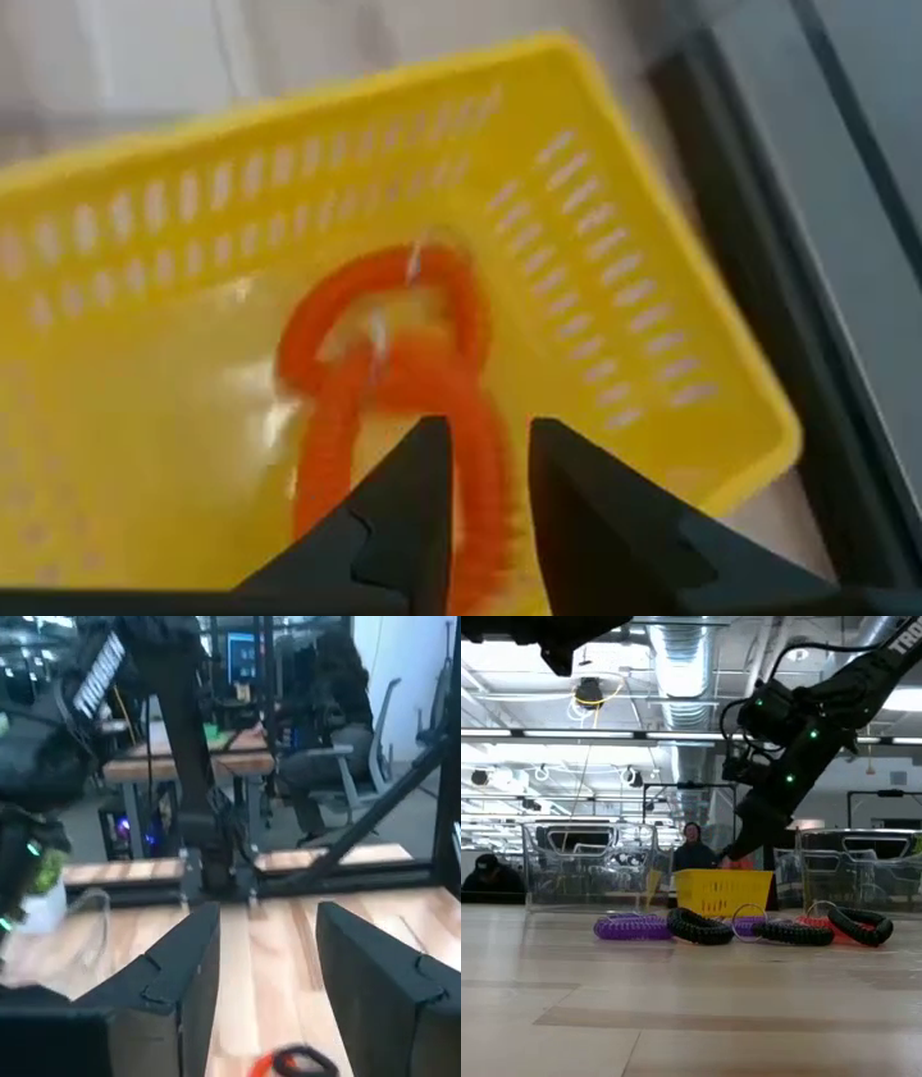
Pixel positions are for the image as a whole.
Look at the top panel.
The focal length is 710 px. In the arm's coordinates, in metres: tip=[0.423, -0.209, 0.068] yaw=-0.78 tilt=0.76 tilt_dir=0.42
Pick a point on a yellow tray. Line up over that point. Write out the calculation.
Yellow tray: at (51, 275)
Going straight down, the gripper lands at: (368, 489)
Error right in the picture ≈ -0.074 m
Error up in the picture ≈ 0.036 m
Picture right, in the arm's axes = (cos(yaw), sin(yaw)) = (cos(-0.78), sin(-0.78)) = (0.711, -0.703)
Picture up, in the arm's axes = (-sin(yaw), cos(yaw)) = (0.703, 0.711)
Move = error right × picture right + error up × picture up = -0.074 × (0.711, -0.703) + 0.036 × (0.703, 0.711) = (-0.027, 0.078) m
Goal = tip + move = (0.423, -0.209) + (-0.027, 0.078) = (0.396, -0.131) m
Length of the move = √((-0.027)² + 0.078²) = 0.083 m
Lined up to begin with (within 0.02 m)? 0.083 ≥ 0.02, so no
